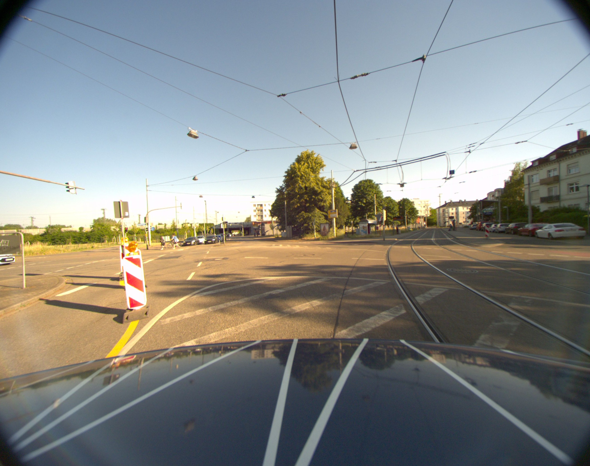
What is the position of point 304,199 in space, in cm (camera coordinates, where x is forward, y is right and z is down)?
(3481, 139, -596)

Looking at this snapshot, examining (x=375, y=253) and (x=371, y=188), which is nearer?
(x=375, y=253)

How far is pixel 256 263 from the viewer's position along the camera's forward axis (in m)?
10.8

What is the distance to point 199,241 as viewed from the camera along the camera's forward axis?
35970 millimetres

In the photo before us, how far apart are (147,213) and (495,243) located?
4193 cm

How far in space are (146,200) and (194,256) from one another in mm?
24679

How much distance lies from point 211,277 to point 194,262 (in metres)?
4.93

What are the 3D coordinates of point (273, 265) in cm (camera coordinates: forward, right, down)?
(1001, -110, 145)

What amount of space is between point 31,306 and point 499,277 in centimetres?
1299

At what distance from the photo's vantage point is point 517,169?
50.3 meters

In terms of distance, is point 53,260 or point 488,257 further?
point 53,260

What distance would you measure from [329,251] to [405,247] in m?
6.28

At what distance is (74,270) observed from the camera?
11774 millimetres

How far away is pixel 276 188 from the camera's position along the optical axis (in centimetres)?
3893

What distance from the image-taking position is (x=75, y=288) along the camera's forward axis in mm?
7331

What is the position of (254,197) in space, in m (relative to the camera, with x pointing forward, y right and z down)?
(37.91, -7.68, -6.88)

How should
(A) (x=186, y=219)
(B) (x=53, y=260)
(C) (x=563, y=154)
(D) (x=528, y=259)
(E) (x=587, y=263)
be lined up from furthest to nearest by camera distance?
1. (A) (x=186, y=219)
2. (C) (x=563, y=154)
3. (B) (x=53, y=260)
4. (D) (x=528, y=259)
5. (E) (x=587, y=263)

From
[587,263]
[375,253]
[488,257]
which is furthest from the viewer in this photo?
[375,253]

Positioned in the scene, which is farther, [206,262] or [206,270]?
[206,262]

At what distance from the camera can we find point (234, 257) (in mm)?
13136

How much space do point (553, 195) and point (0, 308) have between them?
68.5 m

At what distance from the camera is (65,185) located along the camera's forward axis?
1518 centimetres

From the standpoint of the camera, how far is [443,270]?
24.1 ft
